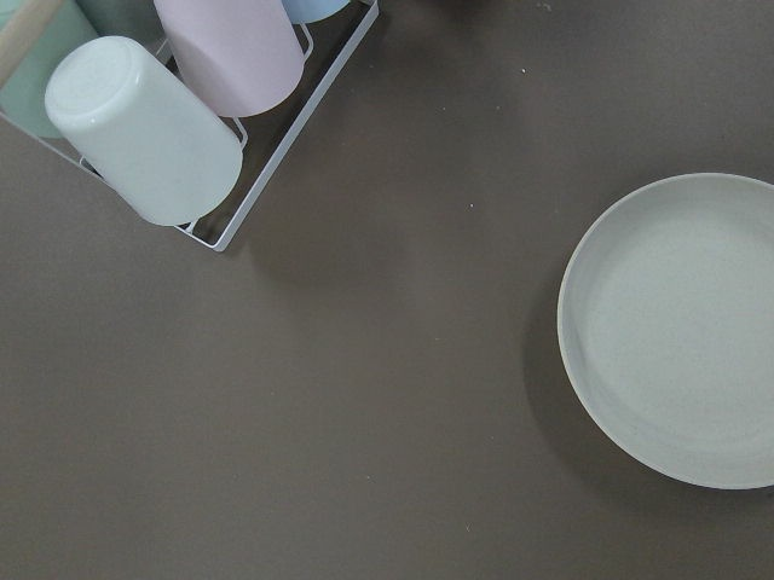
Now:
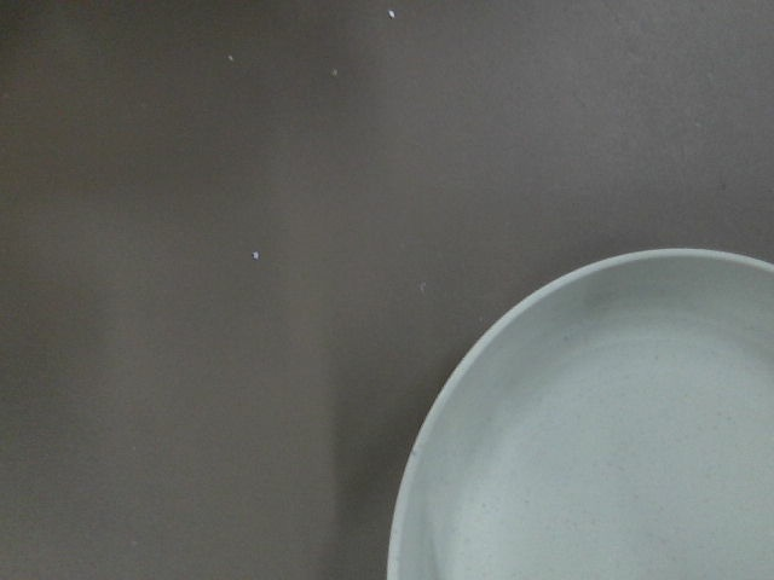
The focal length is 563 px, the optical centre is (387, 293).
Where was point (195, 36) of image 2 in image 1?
[422, 103]
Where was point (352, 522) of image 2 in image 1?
[534, 325]
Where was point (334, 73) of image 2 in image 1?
[494, 109]
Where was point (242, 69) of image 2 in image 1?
[448, 115]
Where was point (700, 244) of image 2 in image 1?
[709, 168]
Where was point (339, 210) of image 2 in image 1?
[507, 179]
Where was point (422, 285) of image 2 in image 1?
[555, 210]
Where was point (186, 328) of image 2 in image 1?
[442, 244]
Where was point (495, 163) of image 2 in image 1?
[586, 142]
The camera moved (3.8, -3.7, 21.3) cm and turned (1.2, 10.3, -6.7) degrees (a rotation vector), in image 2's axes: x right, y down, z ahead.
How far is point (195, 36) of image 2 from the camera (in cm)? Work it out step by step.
In image 1: (422, 103)
Lens distortion: small
Corrected for the turn = (422, 103) rotated by (-1.2, -10.3, 6.7) degrees = (342, 115)
Parallax in x = 342 - 195 = 147 px
Pixels from centre = 342 - 387 = -45 px
Depth = (focal length * move right - pixels from centre * move ahead) / parallax = (563 * 3.8 - (-45) * 21.3) / 147 = (2139.4 - (-958.5)) / 147 = 3097.9 / 147 = 21.1 cm
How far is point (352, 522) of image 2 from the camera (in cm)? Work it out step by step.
In image 1: (534, 325)
Lens distortion: small
Corrected for the turn = (534, 325) rotated by (-1.2, -10.3, 6.7) degrees = (425, 346)
Parallax in y = 346 - 522 = -176 px
Pixels from centre = 346 - 293 = 53 px
Depth = (focal length * move down - pixels from centre * move ahead) / parallax = (563 * (-3.7) - 53 * 21.3) / (-176) = (-2083.1 - 1128.9) / (-176) = -3212 / (-176) = 18.2 cm
